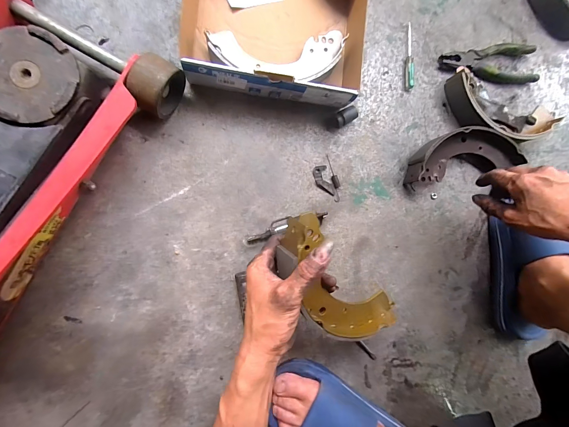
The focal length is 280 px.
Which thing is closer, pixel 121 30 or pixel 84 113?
pixel 84 113

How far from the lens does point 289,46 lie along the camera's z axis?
443 mm

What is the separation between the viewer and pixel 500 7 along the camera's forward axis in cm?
51.4

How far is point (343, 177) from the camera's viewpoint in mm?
456

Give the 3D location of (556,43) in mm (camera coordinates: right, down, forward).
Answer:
(518, -322, 527)

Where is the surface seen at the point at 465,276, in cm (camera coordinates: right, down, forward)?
(32.2, 11.2, 49.2)

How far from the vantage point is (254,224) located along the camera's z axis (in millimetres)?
430

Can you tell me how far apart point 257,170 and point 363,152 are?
179mm

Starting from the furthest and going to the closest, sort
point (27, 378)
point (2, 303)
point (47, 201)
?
1. point (27, 378)
2. point (2, 303)
3. point (47, 201)

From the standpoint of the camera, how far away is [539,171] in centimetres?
34.1

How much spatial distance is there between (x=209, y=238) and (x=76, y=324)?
0.22m

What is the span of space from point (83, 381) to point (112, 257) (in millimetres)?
177

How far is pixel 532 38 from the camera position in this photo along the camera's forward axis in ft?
1.71

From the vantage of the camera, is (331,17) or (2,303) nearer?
(2,303)

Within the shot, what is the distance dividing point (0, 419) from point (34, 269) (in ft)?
0.68

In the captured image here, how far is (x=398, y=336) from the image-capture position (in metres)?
0.47

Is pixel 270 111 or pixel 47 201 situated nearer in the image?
pixel 47 201

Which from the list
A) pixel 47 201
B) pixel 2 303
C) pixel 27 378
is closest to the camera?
pixel 47 201

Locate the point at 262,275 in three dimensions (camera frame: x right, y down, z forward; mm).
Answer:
(-23, 65, 291)

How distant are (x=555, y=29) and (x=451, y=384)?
686 millimetres

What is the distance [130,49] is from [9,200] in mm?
254

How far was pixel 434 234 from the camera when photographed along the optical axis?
484mm

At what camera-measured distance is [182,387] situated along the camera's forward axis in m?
0.41
